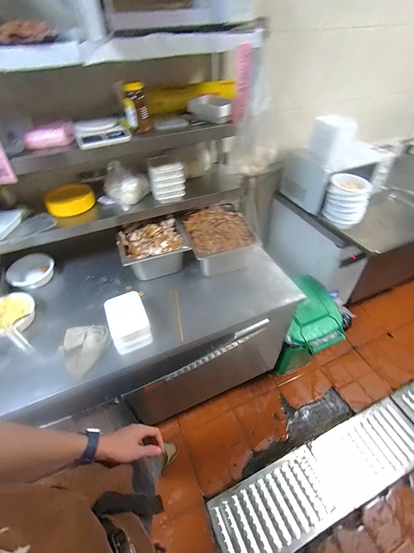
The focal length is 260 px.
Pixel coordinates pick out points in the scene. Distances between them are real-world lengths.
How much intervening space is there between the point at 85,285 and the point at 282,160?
4.085 ft

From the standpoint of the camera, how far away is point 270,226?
68.93 inches

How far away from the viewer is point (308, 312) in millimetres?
1313

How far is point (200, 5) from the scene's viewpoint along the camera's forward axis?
0.737 m

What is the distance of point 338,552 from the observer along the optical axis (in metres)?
1.044

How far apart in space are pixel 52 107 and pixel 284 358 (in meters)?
1.473

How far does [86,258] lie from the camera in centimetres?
120.3

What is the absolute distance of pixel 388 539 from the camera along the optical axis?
105.4 cm

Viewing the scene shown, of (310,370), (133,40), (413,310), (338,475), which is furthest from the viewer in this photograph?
(413,310)

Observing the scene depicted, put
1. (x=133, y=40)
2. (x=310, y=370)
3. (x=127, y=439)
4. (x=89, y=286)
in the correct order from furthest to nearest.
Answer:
(x=310, y=370), (x=89, y=286), (x=133, y=40), (x=127, y=439)

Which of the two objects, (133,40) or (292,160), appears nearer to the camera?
(133,40)

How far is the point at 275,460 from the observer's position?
127.6cm

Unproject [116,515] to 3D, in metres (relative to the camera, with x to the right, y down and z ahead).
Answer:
(-0.138, 0.365, 0.397)

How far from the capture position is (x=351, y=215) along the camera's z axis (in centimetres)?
124.3

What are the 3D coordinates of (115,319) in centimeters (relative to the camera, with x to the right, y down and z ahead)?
(-28.1, 13.3, 79.7)

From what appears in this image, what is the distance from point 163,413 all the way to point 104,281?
762 mm

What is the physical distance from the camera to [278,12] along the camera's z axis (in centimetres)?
100.8

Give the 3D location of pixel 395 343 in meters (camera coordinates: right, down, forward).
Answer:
(1.207, 0.430, 1.658)

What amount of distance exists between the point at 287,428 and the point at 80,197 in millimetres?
1476

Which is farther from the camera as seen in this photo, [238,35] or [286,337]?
[286,337]

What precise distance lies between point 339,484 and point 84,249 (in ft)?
5.324

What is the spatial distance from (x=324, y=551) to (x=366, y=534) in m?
0.193

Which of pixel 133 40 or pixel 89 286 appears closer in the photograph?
pixel 133 40
